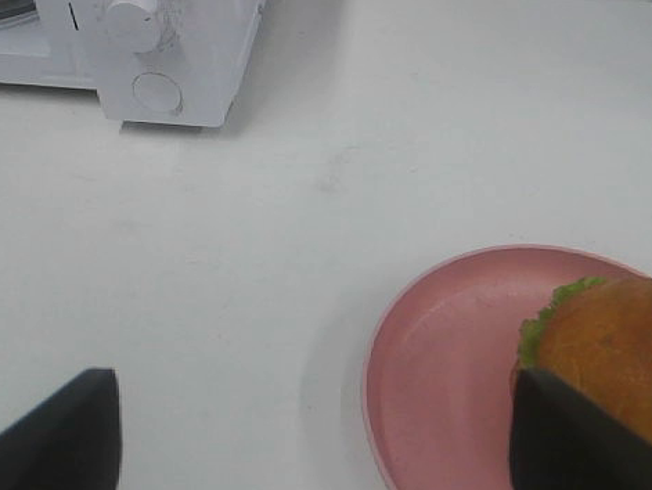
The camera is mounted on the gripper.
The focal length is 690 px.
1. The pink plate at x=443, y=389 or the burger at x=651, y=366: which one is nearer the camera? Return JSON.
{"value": "burger"}
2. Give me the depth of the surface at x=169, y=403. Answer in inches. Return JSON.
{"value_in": 15.1}
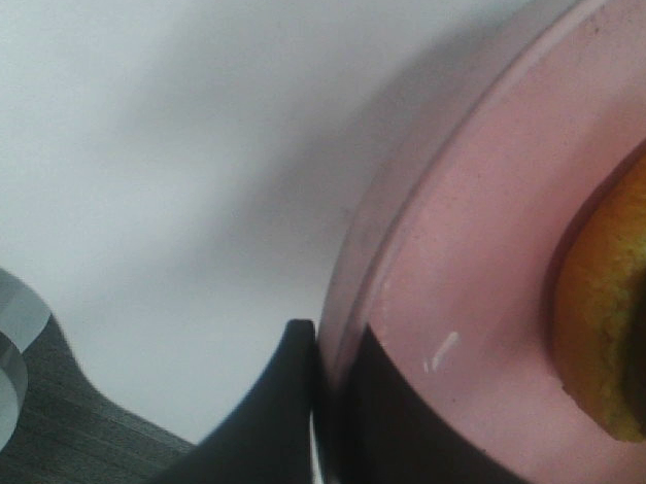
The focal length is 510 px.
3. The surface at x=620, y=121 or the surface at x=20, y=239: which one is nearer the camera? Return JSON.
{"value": "surface at x=620, y=121"}
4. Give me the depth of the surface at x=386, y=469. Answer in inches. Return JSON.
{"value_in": 2.5}
